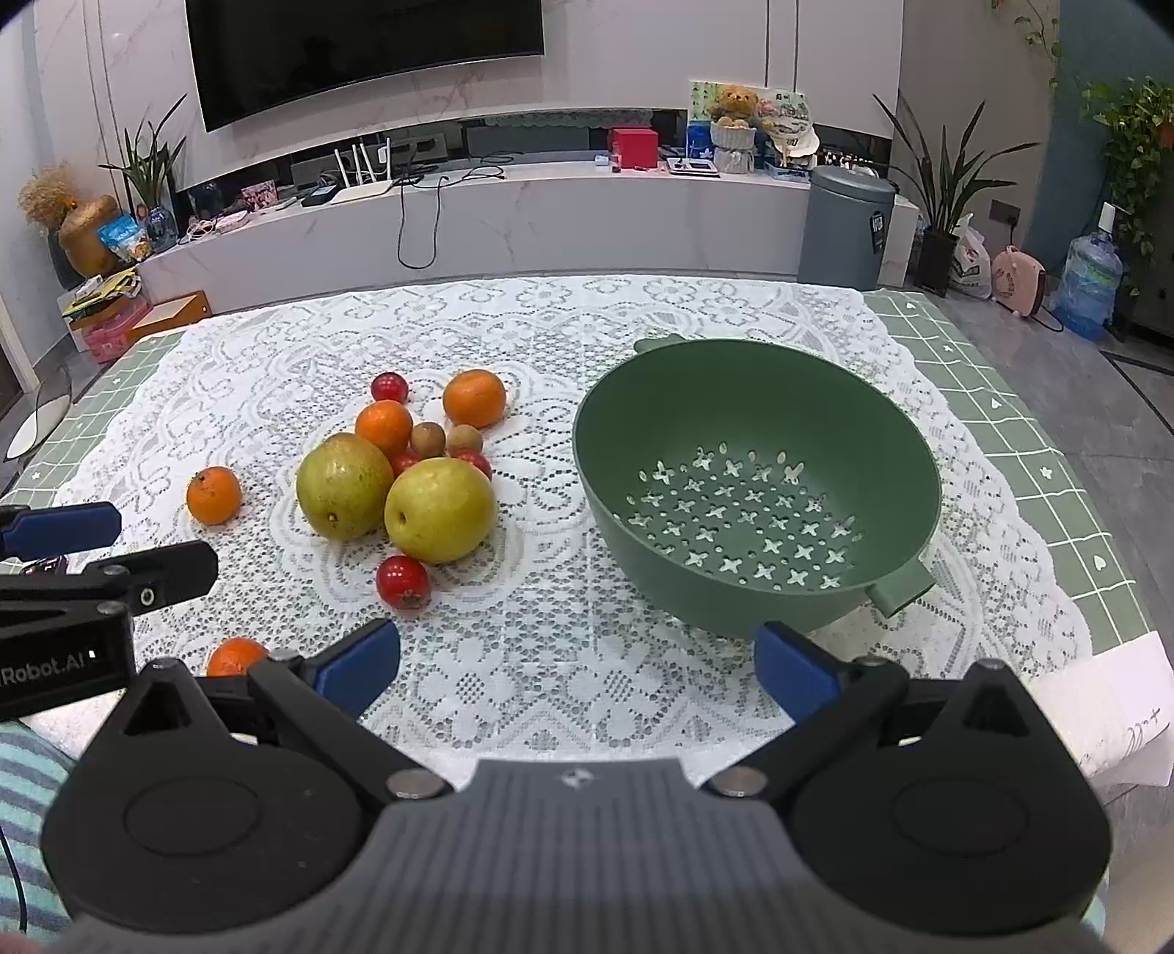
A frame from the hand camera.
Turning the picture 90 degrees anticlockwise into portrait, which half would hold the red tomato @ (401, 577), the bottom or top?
bottom
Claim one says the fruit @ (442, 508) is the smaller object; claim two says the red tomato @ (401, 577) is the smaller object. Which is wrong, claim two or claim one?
claim one
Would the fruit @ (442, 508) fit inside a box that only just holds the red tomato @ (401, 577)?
no
